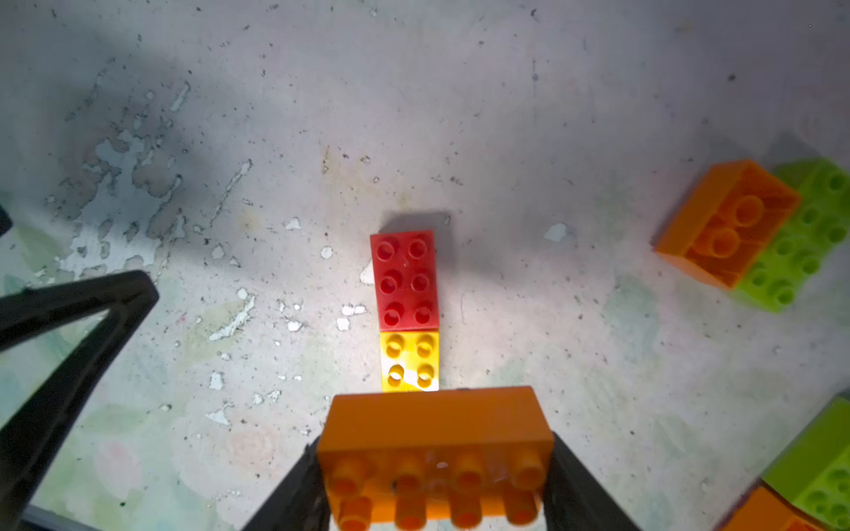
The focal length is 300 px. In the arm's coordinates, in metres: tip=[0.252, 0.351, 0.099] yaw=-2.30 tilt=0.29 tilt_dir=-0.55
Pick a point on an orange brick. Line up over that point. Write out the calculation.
Orange brick: pixel (437, 455)
Going straight down, the gripper lands at: (430, 443)
Error right in the image ≈ 0.003 m
Error up in the image ≈ 0.009 m (as if seen from straight overhead; perspective puts the point's pixel below the landing spot)
Image right, in the arm's axes = (cos(yaw), sin(yaw)) = (cos(-2.30), sin(-2.30)) = (-0.666, -0.746)
Image up, in the arm's axes = (-sin(yaw), cos(yaw)) = (0.746, -0.666)
Move = error right × image right + error up × image up = 0.003 × (-0.666, -0.746) + 0.009 × (0.746, -0.666) = (0.005, -0.008) m
Goal = tip + move = (0.252, 0.351) + (0.005, -0.008) = (0.257, 0.343) m
Distance to move = √(0.005² + (-0.008)²) = 0.009 m
Lined up already (within 0.02 m)? 0.009 < 0.02, so yes
